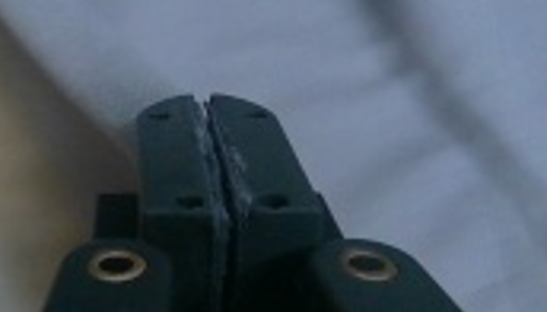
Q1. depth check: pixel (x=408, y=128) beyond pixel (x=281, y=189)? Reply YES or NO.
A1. YES

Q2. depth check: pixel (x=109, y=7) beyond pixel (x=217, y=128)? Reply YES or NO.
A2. YES

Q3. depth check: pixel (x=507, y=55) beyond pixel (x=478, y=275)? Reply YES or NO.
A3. YES

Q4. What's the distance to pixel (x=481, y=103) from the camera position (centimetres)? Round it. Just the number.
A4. 24

